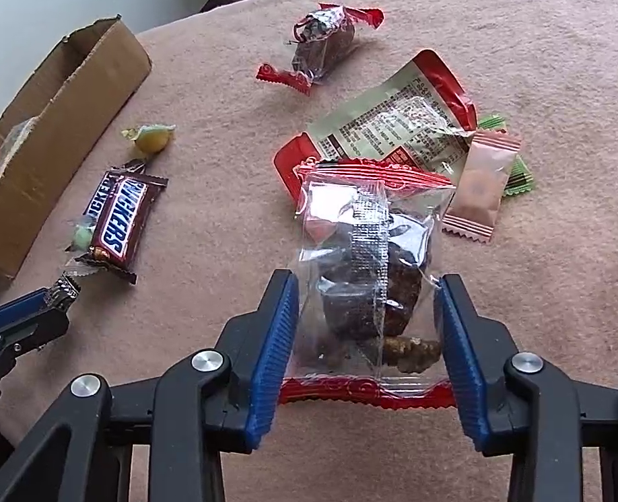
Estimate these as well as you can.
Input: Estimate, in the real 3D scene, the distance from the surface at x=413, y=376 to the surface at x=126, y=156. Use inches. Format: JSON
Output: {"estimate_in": 11.2}
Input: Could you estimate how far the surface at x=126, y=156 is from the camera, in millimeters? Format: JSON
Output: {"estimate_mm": 304}
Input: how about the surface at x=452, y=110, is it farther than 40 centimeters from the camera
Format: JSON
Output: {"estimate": false}
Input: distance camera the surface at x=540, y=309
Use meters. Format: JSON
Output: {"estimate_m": 0.136}
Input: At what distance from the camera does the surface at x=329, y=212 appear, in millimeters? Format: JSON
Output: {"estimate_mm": 126}
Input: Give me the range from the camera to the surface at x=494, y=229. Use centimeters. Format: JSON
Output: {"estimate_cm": 15.8}
